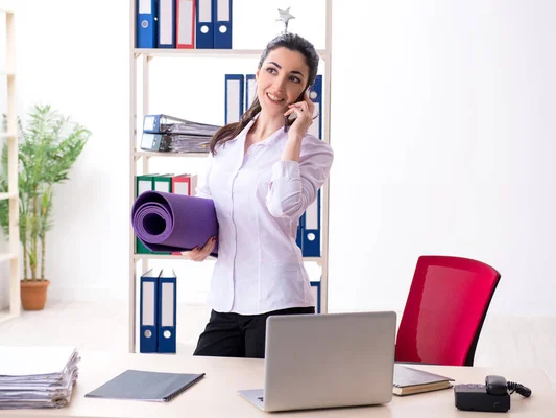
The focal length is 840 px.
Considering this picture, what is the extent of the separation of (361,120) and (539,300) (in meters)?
1.90

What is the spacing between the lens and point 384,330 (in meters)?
1.93

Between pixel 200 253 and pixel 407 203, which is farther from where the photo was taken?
pixel 407 203

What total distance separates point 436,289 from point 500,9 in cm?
395

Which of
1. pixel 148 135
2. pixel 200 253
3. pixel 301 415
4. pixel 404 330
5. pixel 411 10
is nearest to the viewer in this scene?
pixel 301 415

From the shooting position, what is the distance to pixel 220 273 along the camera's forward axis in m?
2.53

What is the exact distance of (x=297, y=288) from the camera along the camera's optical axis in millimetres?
2500

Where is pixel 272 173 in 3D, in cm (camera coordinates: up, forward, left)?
(10, 244, 2)

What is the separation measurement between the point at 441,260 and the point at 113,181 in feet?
13.7

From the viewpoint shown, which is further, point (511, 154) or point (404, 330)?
point (511, 154)

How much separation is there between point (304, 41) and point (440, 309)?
3.33 ft

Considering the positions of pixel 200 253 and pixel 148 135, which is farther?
pixel 148 135

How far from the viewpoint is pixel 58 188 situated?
21.7 feet

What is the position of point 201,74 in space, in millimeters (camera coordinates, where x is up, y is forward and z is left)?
(1029, 6477, 585)

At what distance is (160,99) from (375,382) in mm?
4866

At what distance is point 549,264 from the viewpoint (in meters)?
6.35

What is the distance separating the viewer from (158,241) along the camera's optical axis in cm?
233

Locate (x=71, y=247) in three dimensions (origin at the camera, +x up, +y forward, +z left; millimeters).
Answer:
(-300, 6649, 1629)

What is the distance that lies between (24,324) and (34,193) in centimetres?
98

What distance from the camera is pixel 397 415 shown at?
1935mm

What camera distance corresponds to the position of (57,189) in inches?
260

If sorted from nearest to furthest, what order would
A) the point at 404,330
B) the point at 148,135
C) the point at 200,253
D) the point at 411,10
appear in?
the point at 200,253
the point at 404,330
the point at 148,135
the point at 411,10

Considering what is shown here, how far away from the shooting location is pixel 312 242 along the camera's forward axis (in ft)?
12.4
